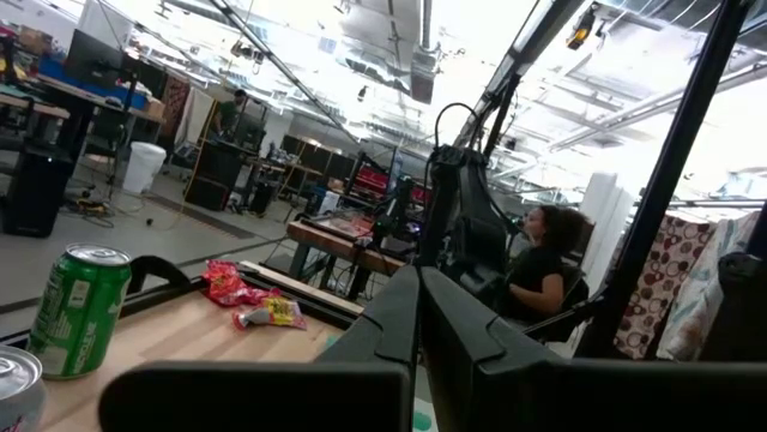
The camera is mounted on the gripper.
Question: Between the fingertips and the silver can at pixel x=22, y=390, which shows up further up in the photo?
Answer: The fingertips are further up in the photo.

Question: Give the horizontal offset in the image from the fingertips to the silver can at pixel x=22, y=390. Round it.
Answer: It's 20 centimeters to the left.

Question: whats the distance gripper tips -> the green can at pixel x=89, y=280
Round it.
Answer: The gap is 38 centimeters.

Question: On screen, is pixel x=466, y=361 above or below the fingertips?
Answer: In the 2D image, pixel x=466, y=361 is below the fingertips.

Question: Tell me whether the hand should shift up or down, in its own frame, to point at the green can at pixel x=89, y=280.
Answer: It's down.

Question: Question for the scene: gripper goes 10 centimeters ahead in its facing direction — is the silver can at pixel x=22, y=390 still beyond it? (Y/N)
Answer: N

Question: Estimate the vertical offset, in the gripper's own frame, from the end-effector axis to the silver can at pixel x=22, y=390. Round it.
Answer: Move 9 centimeters down.

